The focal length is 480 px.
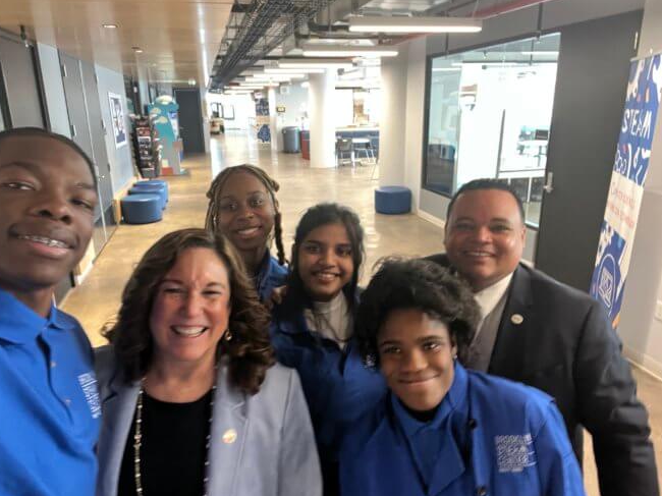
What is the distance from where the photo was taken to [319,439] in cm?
144

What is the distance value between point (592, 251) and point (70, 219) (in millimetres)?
4470

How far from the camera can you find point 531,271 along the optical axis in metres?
1.46

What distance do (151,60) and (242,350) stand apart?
7.27 meters

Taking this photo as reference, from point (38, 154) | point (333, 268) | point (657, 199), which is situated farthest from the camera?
point (657, 199)

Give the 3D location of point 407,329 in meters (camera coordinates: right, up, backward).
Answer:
(0.18, -0.19, -1.14)

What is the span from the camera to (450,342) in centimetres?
117

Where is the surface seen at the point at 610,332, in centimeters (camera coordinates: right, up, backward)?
(78, -24, -134)

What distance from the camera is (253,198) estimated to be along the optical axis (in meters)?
1.98

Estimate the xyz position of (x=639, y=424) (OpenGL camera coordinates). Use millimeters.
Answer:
(826, -473, -1293)

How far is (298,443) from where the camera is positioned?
49.9 inches

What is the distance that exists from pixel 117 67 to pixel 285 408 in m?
8.98

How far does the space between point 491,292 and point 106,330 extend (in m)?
1.19

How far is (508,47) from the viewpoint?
6023mm

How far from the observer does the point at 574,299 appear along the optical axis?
1350 mm

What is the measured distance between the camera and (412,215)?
852 centimetres

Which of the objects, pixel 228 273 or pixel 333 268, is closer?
pixel 228 273

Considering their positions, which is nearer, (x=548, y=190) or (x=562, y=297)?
(x=562, y=297)

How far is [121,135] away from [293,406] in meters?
9.47

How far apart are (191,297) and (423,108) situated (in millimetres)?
7365

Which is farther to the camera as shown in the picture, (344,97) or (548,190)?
(344,97)

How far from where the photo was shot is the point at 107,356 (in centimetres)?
131

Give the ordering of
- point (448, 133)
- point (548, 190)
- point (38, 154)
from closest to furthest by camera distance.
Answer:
point (38, 154) → point (548, 190) → point (448, 133)
